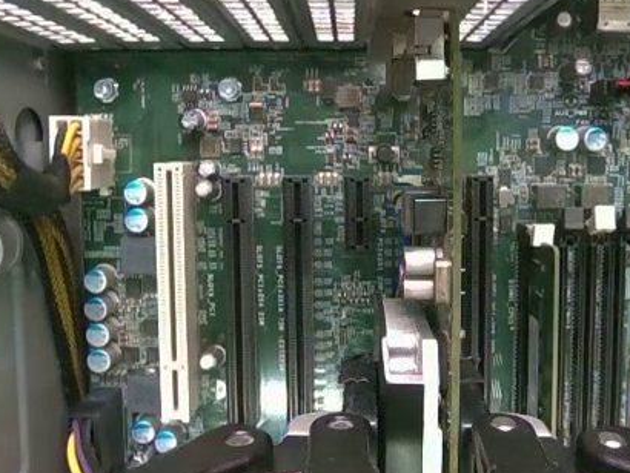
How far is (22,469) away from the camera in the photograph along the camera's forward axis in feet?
0.648

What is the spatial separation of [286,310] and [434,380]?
0.315 feet

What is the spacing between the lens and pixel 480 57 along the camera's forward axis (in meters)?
0.200

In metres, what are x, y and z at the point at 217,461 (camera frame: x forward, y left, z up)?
(0.099, 0.015, -0.035)

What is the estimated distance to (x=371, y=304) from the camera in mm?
213

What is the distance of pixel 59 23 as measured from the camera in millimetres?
167

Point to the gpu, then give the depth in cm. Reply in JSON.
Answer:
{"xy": [432, 280], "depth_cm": 14.2}

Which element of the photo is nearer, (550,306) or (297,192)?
(550,306)

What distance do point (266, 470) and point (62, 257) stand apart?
12.7 centimetres

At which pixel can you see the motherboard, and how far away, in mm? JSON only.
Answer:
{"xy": [328, 126], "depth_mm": 207}

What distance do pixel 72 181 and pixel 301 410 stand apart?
10.8 centimetres

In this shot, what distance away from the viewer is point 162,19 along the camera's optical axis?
161 mm

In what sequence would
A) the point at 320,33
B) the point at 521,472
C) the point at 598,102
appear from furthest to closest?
the point at 598,102 > the point at 320,33 > the point at 521,472

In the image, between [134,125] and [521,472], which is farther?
[134,125]

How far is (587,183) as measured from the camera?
0.203m

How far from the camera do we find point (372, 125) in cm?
20.6

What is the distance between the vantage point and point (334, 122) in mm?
207

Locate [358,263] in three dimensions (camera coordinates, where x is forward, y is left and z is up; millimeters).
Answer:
(212, -16, -9)

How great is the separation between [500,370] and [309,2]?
142 millimetres
